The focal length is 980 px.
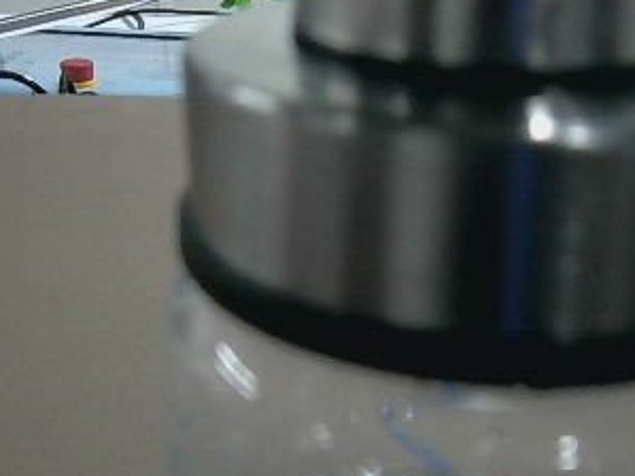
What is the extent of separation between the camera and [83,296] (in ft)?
1.25

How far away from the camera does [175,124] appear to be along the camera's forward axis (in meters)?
0.57

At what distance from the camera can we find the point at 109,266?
1.329 feet

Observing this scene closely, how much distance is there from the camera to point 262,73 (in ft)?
1.26

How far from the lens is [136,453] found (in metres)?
0.29

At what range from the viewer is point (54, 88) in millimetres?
878

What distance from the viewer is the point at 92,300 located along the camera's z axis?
1.242ft

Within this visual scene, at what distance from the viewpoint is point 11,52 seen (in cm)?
96.6
